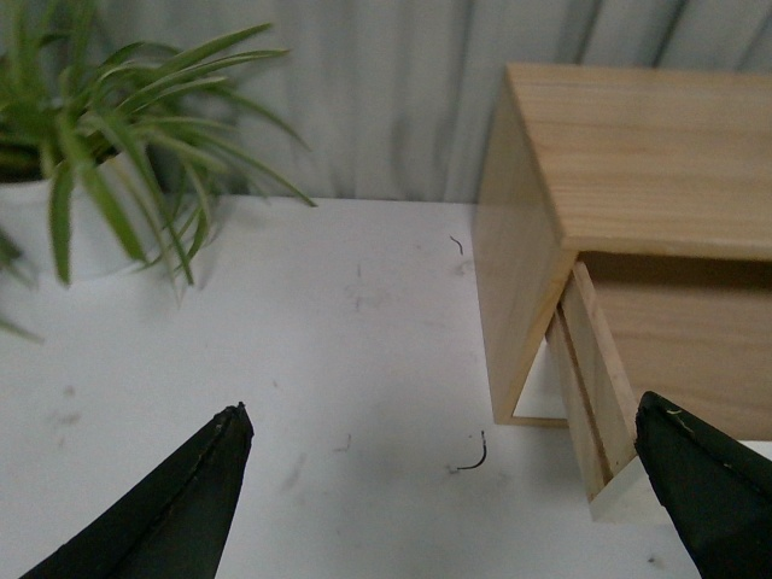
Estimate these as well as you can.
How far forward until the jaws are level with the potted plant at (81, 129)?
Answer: Looks like 34.1 centimetres.
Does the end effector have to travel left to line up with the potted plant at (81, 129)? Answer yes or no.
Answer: Yes
